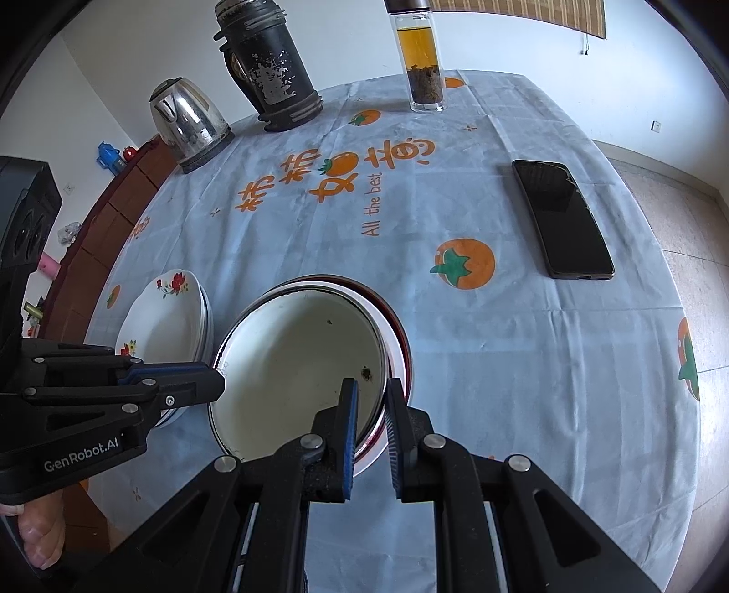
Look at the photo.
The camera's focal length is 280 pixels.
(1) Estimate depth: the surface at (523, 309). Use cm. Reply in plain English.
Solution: The distance between the lens and the surface at (523, 309) is 19.6 cm.
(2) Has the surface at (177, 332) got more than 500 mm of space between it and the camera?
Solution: no
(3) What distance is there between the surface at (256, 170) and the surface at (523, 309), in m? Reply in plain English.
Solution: The distance from the surface at (256, 170) to the surface at (523, 309) is 0.435 m.
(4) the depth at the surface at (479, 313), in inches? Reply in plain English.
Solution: The surface at (479, 313) is at a depth of 8.0 in.
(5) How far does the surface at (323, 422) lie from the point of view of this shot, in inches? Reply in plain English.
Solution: From the viewpoint of this photo, the surface at (323, 422) is 3.7 in away.
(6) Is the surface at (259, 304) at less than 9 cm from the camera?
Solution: no
